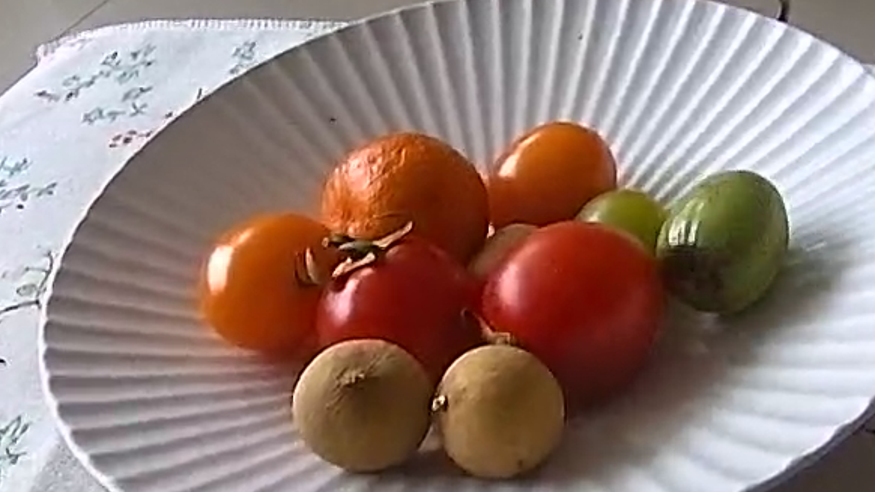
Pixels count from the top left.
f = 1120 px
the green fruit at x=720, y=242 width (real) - 2.7 centimeters.
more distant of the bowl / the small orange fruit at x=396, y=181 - The bowl.
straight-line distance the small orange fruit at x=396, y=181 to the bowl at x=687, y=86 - 9.2 centimeters.
